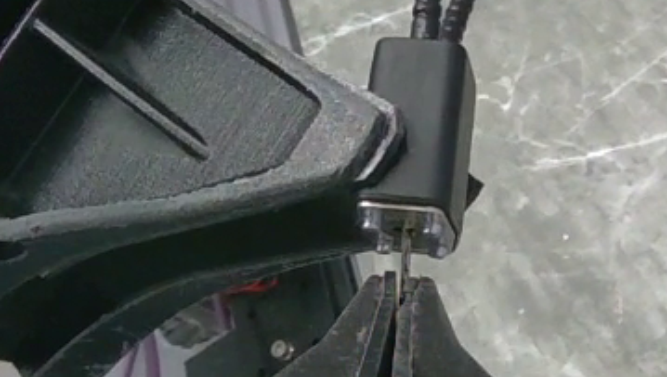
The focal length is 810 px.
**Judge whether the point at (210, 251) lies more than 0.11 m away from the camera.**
yes

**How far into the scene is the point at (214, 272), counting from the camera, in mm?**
~188 mm

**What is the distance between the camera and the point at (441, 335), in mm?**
~109 mm

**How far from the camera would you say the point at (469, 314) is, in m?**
~0.422 m

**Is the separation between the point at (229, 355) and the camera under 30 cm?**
no

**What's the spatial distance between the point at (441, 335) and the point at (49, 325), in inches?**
~5.1 in

